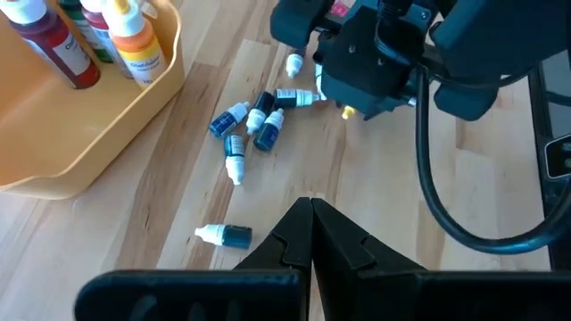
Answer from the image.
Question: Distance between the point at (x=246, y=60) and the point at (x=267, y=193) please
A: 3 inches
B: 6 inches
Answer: B: 6 inches

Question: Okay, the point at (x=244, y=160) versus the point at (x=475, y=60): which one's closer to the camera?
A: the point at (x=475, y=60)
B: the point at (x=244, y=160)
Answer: A: the point at (x=475, y=60)

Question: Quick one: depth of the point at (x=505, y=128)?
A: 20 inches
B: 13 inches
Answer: B: 13 inches

